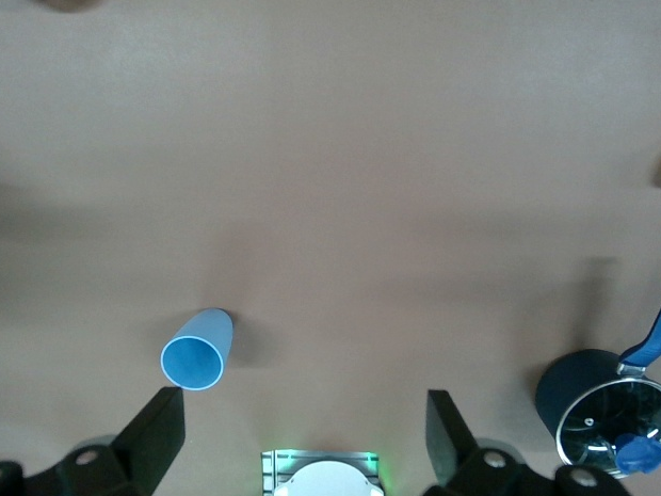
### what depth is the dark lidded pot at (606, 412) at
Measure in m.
0.559

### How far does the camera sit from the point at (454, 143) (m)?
0.526

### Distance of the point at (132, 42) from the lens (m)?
0.496

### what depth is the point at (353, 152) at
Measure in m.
0.532

